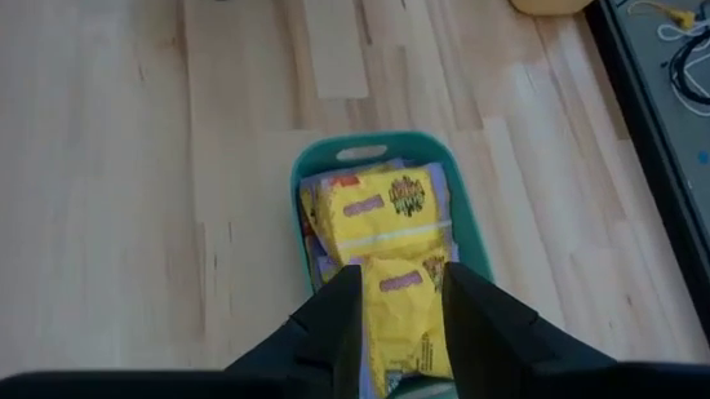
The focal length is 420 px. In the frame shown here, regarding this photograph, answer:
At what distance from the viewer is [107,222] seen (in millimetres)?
257

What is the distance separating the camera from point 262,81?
316mm

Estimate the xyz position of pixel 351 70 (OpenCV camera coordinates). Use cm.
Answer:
(-0.3, -10.3, 34.0)

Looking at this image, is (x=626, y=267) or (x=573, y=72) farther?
(x=573, y=72)

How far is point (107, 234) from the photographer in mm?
255

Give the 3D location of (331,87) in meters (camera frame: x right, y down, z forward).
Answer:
(-0.019, -0.087, 0.330)

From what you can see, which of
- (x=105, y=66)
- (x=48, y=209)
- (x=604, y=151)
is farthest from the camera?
(x=604, y=151)

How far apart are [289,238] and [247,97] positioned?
11.0 centimetres

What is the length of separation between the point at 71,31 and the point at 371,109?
0.718 ft

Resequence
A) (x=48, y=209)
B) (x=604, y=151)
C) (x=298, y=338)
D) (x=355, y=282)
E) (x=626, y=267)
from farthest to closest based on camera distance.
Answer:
(x=604, y=151), (x=626, y=267), (x=48, y=209), (x=355, y=282), (x=298, y=338)

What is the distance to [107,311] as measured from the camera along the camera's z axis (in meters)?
0.241

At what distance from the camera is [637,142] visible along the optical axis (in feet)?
1.280

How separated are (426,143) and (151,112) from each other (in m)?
0.187

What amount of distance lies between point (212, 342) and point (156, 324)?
3.4 centimetres

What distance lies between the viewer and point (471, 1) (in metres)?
0.400

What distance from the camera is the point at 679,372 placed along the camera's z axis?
35mm

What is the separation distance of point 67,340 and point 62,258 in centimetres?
4.7

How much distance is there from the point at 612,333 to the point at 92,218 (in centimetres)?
37.7

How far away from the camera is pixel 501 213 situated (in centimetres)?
33.1

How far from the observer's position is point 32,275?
0.779 ft

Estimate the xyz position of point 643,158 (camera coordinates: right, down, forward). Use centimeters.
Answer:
(26.5, -3.8, 38.5)

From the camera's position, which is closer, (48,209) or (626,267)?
(48,209)
